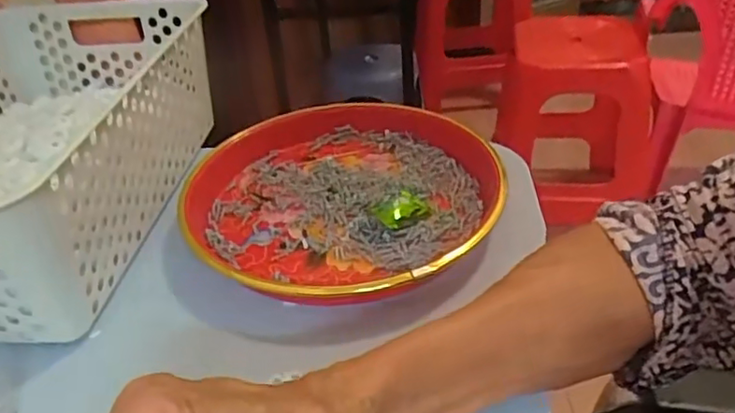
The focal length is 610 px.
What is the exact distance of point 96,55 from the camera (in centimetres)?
56.1

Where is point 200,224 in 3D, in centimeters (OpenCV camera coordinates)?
(-11.7, 1.3, 42.6)

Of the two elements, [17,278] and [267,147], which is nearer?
[17,278]

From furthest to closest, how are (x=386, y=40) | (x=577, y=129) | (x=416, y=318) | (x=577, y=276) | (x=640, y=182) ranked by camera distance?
(x=386, y=40), (x=577, y=129), (x=640, y=182), (x=416, y=318), (x=577, y=276)

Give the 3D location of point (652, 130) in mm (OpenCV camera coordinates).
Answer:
(668, -179, 1460)

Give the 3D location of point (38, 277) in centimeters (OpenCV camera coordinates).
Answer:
(-17.5, 3.8, 32.0)

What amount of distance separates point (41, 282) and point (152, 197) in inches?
4.97

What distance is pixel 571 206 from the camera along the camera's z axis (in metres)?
1.412

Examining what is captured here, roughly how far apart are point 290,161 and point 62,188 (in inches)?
8.18

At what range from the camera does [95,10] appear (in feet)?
1.754

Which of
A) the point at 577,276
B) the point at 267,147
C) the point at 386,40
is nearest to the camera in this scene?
the point at 577,276

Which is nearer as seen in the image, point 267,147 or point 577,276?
point 577,276

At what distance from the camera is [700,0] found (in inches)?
44.93

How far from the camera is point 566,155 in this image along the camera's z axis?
190.5 centimetres

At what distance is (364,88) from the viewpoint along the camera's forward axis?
2.239m

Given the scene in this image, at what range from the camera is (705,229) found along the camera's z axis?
305 millimetres

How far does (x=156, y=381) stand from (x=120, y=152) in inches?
8.20

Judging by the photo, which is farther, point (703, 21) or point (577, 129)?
point (577, 129)

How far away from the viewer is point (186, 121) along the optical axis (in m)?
0.509

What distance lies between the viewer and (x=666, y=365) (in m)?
0.318

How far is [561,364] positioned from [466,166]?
0.202m

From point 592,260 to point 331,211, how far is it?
18.9 cm

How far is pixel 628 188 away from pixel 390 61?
0.995m
